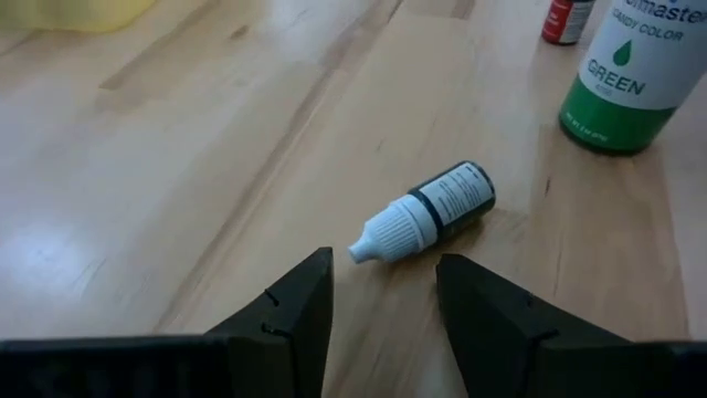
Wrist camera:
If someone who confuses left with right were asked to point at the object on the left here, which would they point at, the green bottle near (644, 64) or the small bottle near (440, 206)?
the green bottle
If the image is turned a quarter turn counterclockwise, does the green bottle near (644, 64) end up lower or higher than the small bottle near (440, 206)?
higher
